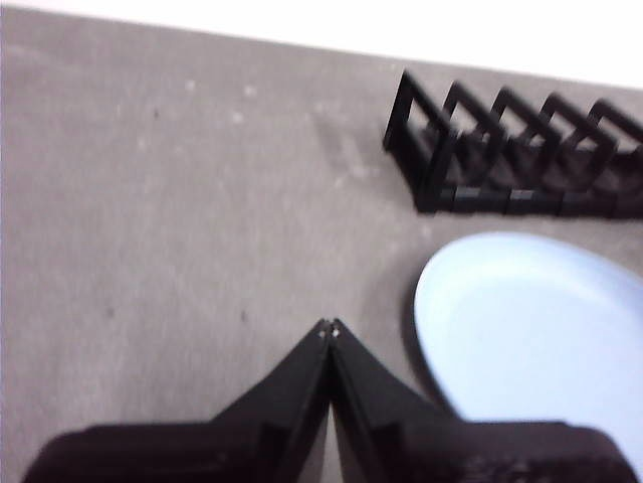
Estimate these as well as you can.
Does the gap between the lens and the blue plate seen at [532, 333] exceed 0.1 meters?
Yes

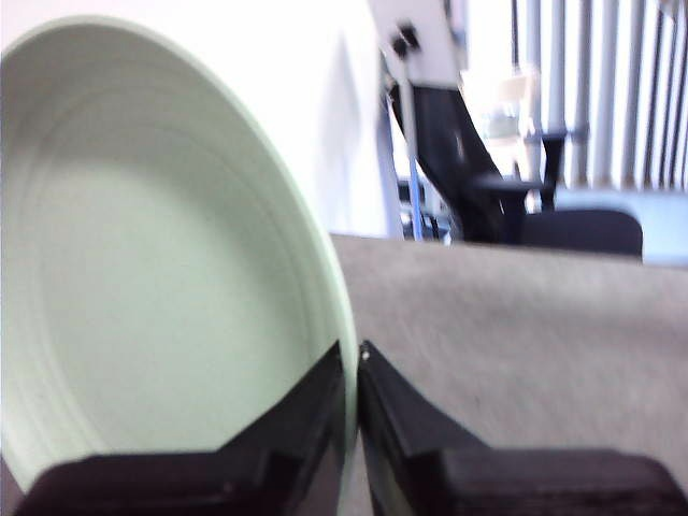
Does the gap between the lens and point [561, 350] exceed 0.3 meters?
Yes

